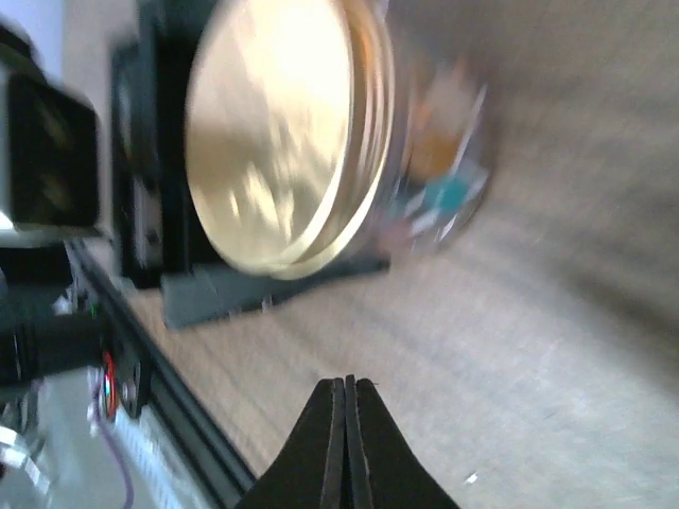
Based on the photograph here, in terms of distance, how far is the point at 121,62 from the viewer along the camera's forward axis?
0.155 m

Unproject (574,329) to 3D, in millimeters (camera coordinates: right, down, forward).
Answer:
(71, 22, 123)

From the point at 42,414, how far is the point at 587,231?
861mm

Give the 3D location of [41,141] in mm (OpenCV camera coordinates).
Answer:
(-77, -30, 107)

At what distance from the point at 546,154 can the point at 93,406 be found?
0.515m

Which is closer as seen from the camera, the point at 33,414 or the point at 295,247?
the point at 295,247

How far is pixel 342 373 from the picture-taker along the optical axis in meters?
0.193

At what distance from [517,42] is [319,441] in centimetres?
13.1

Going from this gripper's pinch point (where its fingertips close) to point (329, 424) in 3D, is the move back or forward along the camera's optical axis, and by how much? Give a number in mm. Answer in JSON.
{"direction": "back", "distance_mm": 24}

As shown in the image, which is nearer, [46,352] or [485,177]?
[485,177]

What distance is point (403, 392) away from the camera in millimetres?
169

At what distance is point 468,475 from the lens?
0.150 m

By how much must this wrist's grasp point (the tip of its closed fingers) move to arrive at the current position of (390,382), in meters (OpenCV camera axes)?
(0.021, 0.019, 0.078)

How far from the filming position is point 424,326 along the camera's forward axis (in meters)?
0.160

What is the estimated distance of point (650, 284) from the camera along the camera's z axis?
110 mm

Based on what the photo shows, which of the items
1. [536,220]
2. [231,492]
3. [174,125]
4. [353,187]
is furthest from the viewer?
[231,492]

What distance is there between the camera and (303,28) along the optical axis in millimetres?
107

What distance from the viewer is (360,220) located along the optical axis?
0.341 feet

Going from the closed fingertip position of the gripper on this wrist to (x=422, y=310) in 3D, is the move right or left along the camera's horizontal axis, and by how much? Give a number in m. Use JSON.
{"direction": "right", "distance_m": 0.031}

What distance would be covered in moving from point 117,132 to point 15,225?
0.233ft

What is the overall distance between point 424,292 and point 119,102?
0.452 feet

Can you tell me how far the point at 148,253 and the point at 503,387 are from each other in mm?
139

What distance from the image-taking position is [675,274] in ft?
0.348

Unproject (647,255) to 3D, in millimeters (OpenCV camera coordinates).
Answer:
(83, 0, 110)

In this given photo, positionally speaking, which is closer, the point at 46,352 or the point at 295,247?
the point at 295,247

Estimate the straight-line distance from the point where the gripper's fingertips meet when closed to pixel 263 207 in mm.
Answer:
59

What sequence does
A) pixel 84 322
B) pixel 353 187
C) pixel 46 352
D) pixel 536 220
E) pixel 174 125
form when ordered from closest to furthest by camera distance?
pixel 353 187, pixel 536 220, pixel 174 125, pixel 46 352, pixel 84 322
